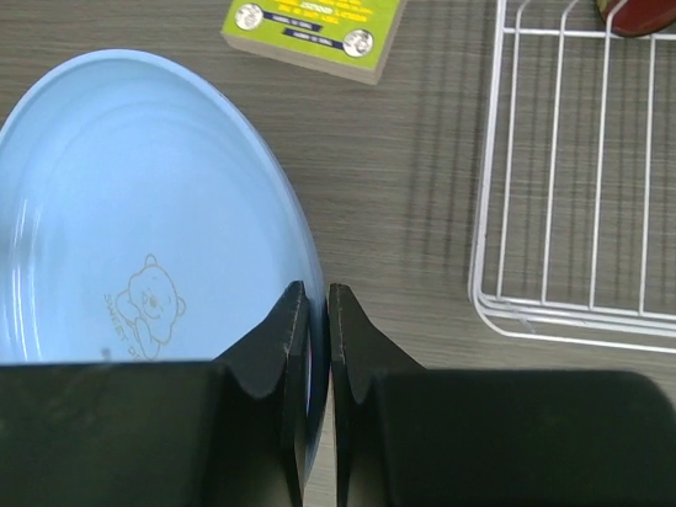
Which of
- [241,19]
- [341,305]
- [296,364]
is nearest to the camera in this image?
[296,364]

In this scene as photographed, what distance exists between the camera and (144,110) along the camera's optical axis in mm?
176

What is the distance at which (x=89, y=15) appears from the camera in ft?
1.36

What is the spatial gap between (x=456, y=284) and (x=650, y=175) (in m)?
0.16

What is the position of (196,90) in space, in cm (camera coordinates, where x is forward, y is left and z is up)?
(15.9, 4.8, 5.5)

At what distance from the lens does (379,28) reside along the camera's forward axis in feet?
1.15

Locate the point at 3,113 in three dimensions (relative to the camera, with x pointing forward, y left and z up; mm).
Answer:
(417, 299, 125)

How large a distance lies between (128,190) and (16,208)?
0.07 metres

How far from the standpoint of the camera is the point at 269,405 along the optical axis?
0.06 m

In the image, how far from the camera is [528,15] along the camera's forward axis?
0.36m

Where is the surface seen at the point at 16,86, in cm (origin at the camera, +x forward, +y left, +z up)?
(41.7, 28.8, 14.9)

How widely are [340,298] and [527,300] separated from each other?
25.3 centimetres

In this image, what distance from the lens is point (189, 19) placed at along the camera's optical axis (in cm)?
40.1

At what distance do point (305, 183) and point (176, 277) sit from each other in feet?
0.66

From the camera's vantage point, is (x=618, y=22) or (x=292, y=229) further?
(x=618, y=22)

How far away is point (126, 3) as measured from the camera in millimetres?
412

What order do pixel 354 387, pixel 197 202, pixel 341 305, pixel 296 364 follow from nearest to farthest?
pixel 354 387, pixel 296 364, pixel 341 305, pixel 197 202

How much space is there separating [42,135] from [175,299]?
92 mm

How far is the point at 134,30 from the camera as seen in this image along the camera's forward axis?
407mm

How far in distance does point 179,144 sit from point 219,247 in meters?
0.04

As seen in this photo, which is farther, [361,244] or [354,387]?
[361,244]

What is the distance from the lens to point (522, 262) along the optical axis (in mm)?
345
